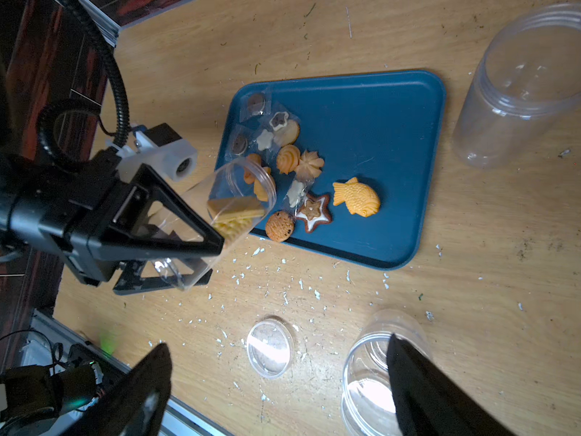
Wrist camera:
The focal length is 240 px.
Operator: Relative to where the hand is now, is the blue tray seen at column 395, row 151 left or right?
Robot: right
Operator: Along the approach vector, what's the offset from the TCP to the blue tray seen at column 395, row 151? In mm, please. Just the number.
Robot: 231
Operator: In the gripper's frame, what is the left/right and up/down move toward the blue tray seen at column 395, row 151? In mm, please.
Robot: 139 right; 22 up
